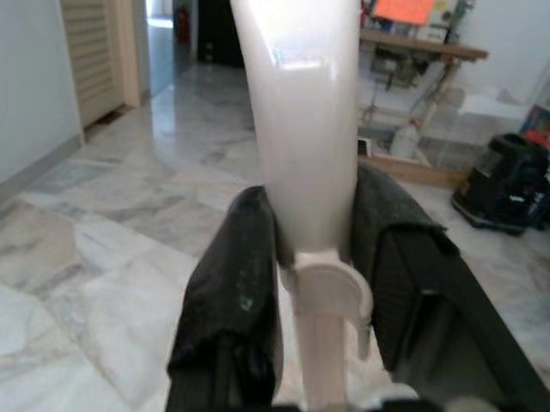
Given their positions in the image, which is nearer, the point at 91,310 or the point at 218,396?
the point at 218,396

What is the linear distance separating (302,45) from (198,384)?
0.266 feet

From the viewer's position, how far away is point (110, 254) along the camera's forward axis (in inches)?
45.17

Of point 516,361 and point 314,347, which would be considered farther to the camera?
point 314,347

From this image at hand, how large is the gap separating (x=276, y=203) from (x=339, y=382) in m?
0.079

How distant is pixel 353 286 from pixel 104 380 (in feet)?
3.106

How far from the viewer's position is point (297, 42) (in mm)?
64

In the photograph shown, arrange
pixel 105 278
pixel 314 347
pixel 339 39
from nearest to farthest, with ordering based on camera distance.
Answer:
pixel 339 39 < pixel 314 347 < pixel 105 278

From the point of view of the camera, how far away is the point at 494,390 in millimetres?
78

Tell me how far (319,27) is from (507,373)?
83mm

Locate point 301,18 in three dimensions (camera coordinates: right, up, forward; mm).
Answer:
(5, 33, 62)

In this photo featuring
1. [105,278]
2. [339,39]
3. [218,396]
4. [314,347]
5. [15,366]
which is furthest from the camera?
[105,278]

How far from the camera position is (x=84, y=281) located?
1038 mm

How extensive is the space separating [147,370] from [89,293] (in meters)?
0.310

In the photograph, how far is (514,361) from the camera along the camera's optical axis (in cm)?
7.9

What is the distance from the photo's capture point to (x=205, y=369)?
8.8 cm

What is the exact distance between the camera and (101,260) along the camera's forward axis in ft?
3.663

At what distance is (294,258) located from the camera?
0.265 feet

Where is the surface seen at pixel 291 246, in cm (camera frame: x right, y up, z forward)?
(0.4, -1.0, 8.0)

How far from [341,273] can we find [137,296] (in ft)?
3.499

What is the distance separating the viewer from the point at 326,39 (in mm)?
64

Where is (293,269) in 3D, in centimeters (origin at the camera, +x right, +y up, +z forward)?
(0.4, -1.5, 7.8)
